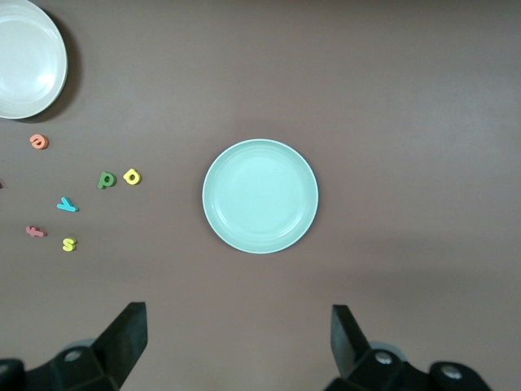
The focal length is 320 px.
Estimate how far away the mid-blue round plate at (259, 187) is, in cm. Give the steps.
True span ~ 19.9 cm
Opposite edges: (260, 139), (260, 253)
Span in the image = 253 - 139 = 114 px
Distance from the camera = focal length * true span / span in the image = 320 * 19.9 / 114 = 55.9 cm
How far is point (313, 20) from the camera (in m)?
0.53
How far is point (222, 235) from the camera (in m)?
0.56
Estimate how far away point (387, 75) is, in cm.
53.4
